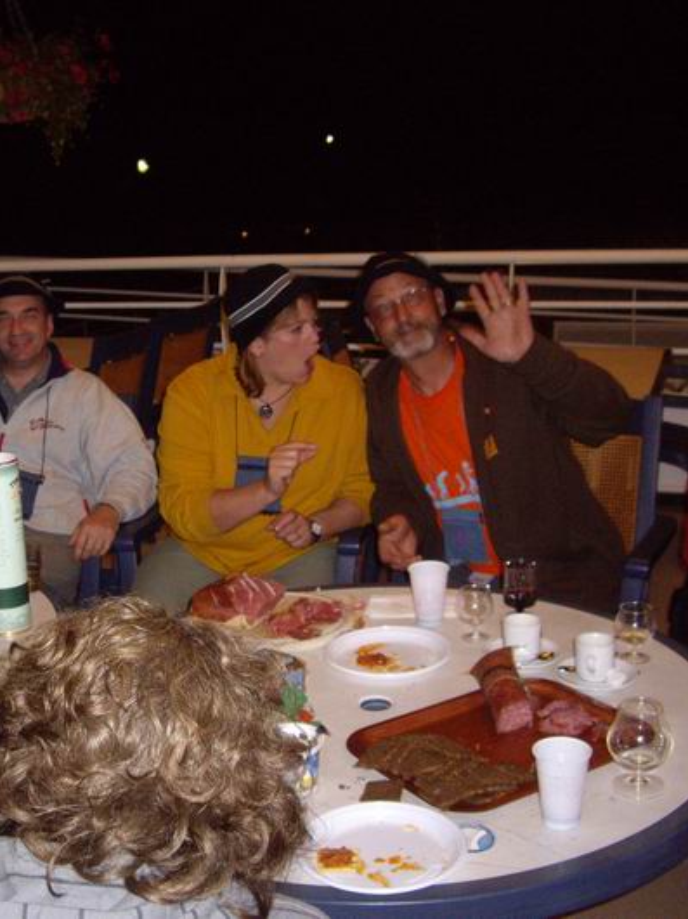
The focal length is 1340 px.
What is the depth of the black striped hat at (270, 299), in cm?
290.0
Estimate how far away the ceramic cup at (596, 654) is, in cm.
203.8
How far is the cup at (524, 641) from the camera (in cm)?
215.0
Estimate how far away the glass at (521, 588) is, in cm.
225.3
